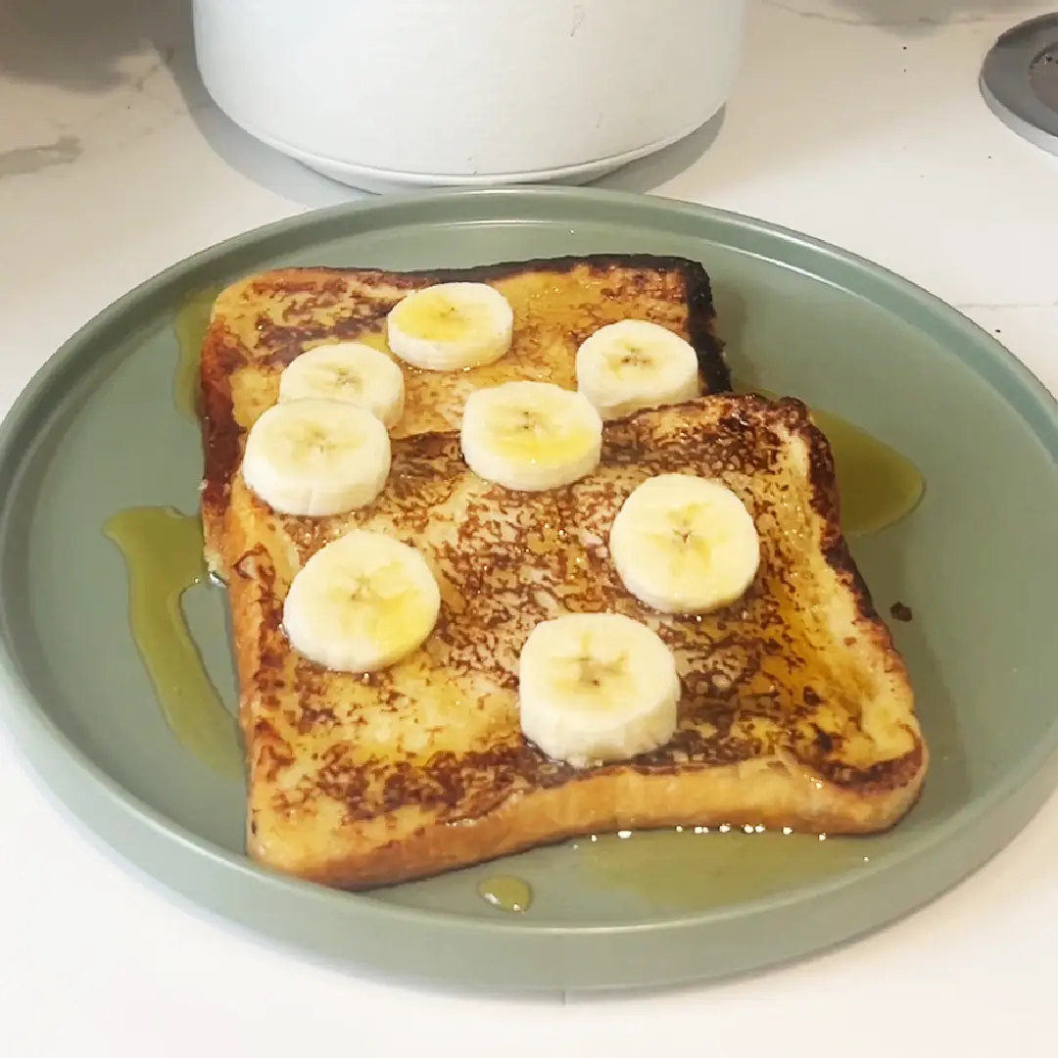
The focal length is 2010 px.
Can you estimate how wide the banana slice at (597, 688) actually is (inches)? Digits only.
1.1

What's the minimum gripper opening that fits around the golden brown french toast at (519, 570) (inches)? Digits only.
4.5

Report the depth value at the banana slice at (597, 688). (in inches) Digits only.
13.6

